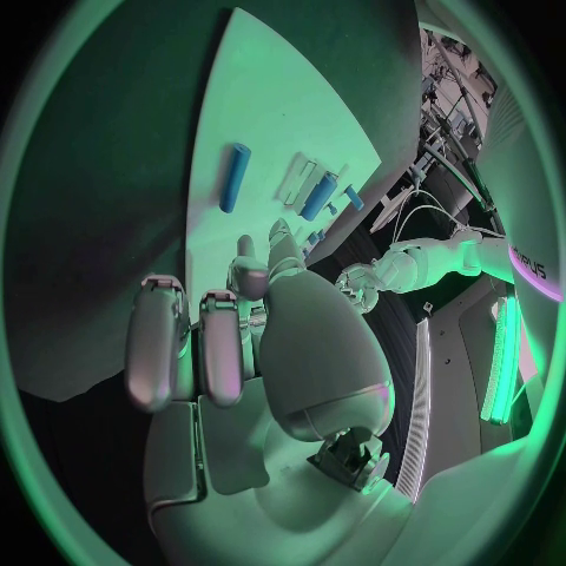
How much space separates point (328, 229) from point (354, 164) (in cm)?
21.8

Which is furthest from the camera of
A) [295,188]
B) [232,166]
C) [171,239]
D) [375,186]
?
[375,186]

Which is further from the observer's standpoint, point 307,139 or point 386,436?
point 386,436

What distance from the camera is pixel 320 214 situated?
293mm

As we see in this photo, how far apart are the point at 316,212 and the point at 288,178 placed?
0.062m

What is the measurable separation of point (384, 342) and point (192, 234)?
6.112ft

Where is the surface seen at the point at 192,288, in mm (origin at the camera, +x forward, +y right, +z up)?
(217, -128, -7)

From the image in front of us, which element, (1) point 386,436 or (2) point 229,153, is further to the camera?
(1) point 386,436

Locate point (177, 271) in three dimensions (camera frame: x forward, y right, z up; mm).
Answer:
(169, -122, 11)

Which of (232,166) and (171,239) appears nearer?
(232,166)

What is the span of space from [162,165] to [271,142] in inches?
3.58

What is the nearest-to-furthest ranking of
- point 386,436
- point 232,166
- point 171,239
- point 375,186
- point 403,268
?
1. point 232,166
2. point 171,239
3. point 403,268
4. point 375,186
5. point 386,436

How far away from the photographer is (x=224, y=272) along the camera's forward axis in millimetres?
247

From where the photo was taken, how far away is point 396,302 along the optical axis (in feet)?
6.452

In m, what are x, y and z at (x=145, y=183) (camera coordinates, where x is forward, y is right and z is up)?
(0.080, -0.093, 0.056)

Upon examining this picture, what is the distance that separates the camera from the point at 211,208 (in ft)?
0.447

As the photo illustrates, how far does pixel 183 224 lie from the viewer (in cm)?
13.1

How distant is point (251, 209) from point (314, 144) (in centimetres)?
9.4

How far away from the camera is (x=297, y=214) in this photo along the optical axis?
21.3 cm

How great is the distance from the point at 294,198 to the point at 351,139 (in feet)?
0.371

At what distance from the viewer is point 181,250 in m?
0.151

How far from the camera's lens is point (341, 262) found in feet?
5.135

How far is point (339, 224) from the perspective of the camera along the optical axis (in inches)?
18.91
